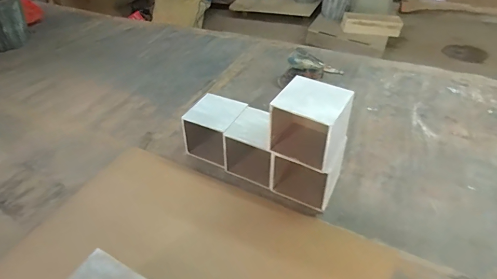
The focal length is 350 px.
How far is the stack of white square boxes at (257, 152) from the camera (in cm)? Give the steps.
Edges: (184, 113), (339, 175)
Actual span ≈ 34.8 cm
Apparent span = √((339 - 184)² + (175 - 113)²) = 167 px
Distance from the camera = focal length × actual span / apparent span = 350 × 34.8 / 167 = 72.9 cm
